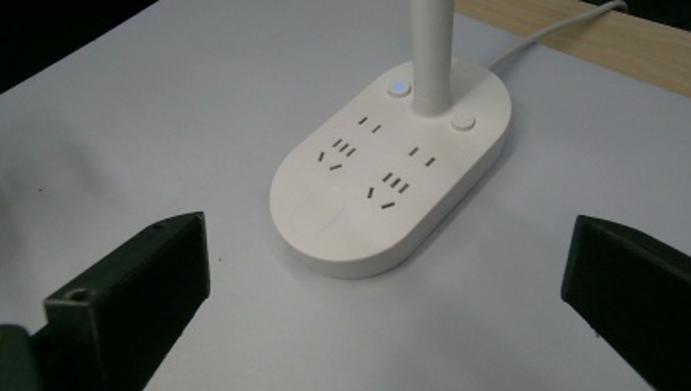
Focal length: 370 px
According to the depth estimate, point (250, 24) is 0.398 m from the camera.
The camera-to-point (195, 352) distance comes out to 0.220 m.
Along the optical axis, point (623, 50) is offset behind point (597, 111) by 0.042 m.
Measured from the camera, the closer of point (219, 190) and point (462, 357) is point (462, 357).
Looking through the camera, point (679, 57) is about 0.283 m away.
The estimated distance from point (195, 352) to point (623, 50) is 0.387 m.
